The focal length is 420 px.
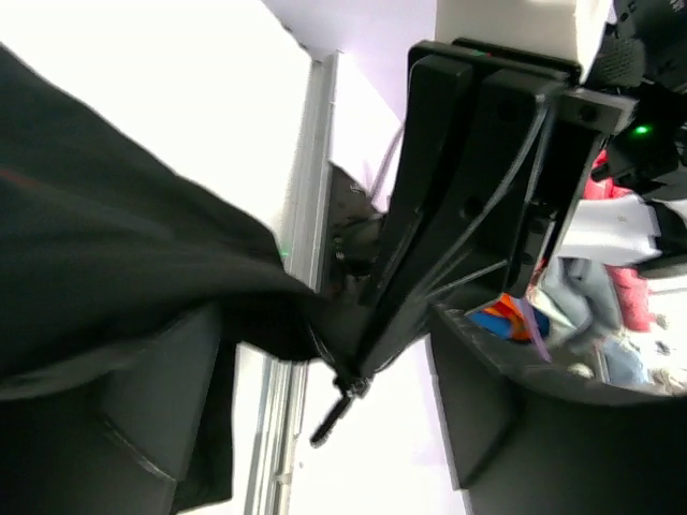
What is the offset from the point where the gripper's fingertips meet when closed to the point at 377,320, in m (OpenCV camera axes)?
(0.022, 0.006, 0.018)

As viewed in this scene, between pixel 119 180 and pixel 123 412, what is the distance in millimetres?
217

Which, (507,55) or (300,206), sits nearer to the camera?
(507,55)

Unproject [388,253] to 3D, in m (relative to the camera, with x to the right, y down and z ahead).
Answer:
(0.020, -0.003, 0.165)

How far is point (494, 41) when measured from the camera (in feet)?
0.462

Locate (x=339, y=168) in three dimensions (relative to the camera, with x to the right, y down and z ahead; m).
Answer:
(0.005, -0.110, 0.499)

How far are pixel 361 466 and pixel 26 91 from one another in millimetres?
401

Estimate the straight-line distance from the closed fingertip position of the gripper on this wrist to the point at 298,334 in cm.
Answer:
3.7

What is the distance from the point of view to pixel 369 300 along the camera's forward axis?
16.9 cm

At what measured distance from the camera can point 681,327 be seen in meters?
2.645

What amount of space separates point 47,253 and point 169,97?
18.4 cm

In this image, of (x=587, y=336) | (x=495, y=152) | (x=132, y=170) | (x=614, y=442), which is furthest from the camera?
(x=587, y=336)

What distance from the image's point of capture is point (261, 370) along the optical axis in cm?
34.0

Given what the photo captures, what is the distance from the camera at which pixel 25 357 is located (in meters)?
0.169

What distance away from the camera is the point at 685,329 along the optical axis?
8.637 ft

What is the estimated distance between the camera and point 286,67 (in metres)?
0.462

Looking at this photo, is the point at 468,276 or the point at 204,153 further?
the point at 204,153

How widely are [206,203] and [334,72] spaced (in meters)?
0.333

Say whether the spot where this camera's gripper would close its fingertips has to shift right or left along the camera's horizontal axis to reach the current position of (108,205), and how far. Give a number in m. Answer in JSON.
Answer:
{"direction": "left", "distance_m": 0.131}

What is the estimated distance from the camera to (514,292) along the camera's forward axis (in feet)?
0.623

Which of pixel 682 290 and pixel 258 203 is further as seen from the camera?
pixel 682 290

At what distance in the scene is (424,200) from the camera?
15.5cm

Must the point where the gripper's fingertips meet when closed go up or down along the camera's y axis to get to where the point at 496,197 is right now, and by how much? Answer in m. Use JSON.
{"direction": "up", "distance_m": 0.038}

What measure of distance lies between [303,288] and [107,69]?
0.751 feet

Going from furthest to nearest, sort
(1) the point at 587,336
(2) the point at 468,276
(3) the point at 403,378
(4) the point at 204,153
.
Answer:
1. (1) the point at 587,336
2. (3) the point at 403,378
3. (4) the point at 204,153
4. (2) the point at 468,276

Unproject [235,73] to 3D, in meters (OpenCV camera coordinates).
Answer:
(-0.093, -0.176, 0.391)

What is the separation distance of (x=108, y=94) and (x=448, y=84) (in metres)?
0.244
